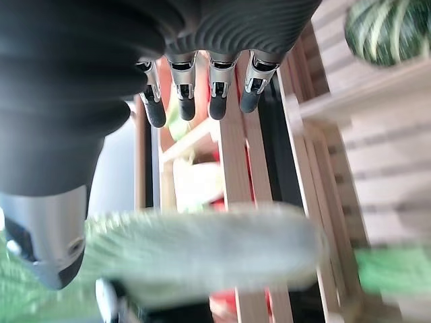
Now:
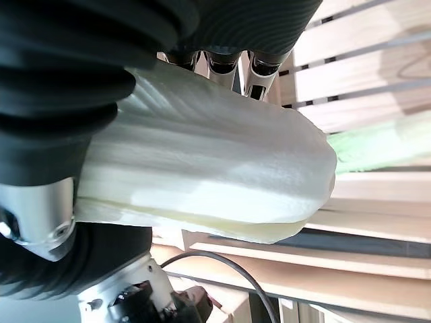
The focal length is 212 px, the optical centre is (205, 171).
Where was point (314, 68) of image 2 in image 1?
[367, 177]
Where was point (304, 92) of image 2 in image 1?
[360, 198]
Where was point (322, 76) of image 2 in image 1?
[377, 185]
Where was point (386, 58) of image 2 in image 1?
out of view
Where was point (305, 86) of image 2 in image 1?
[361, 192]
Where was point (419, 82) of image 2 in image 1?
out of view
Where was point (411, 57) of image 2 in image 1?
out of view
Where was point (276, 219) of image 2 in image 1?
out of view
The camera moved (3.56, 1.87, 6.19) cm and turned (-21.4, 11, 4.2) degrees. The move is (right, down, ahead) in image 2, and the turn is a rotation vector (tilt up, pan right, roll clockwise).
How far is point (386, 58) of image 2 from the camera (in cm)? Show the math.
In image 1: out of view, so can't triangulate
Estimated depth ≈ 38.9 cm
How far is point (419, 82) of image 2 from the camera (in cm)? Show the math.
In image 1: out of view, so can't triangulate
Estimated depth ≈ 37.1 cm
